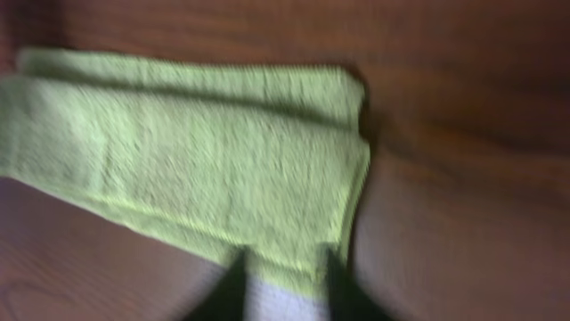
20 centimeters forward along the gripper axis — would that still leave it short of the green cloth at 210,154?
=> No
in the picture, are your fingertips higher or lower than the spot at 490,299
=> In the picture, the fingertips appear higher than the spot at 490,299.
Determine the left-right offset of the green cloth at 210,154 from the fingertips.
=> I'd say 1.8 inches left.
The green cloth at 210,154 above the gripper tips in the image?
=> Yes.
